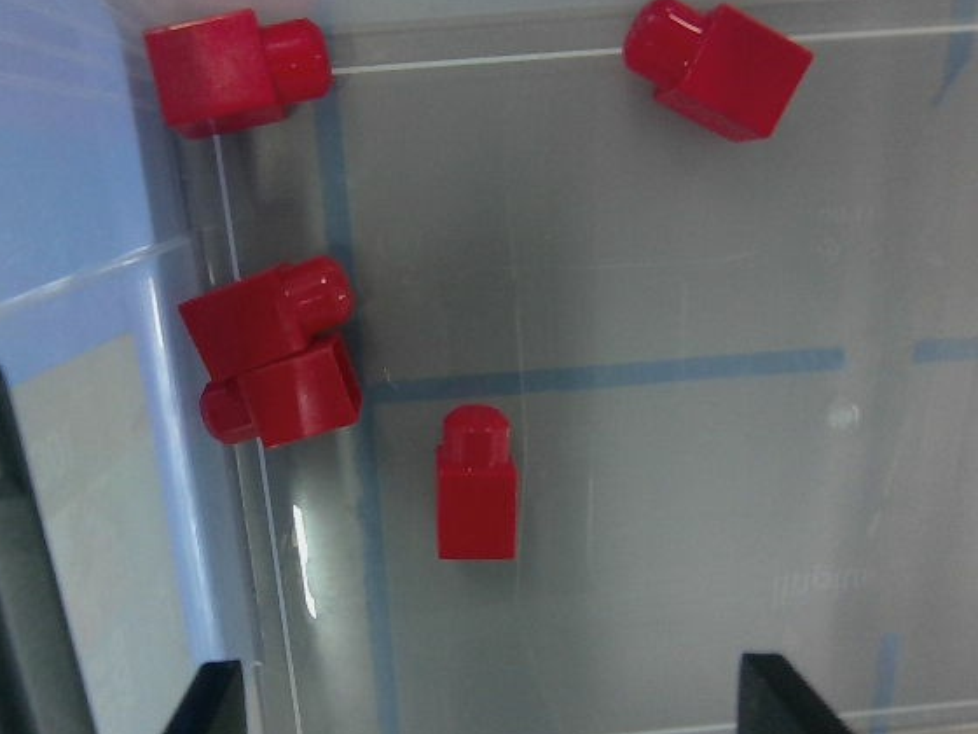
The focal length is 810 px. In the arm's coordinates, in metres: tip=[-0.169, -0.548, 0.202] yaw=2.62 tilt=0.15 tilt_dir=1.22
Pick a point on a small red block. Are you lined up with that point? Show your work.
Small red block: at (475, 463)
Where the gripper would land: (442, 413)
Gap right in the image ≈ 0.012 m
Gap up in the image ≈ -0.017 m
Image right, in the arm's axes = (cos(yaw), sin(yaw)) = (cos(2.62), sin(2.62)) = (-0.867, 0.498)
Image up, in the arm's axes = (-sin(yaw), cos(yaw)) = (-0.498, -0.867)
Move = gap right × image right + gap up × image up = 0.012 × (-0.867, 0.498) + (-0.017) × (-0.498, -0.867) = (-0.002, 0.021) m
New position = tip + move = (-0.169, -0.548) + (-0.002, 0.021) = (-0.171, -0.527) m
Distance to move = √((-0.002)² + 0.021²) = 0.021 m
Lined up (within 0.02 m)? 0.021 ≥ 0.02, so no
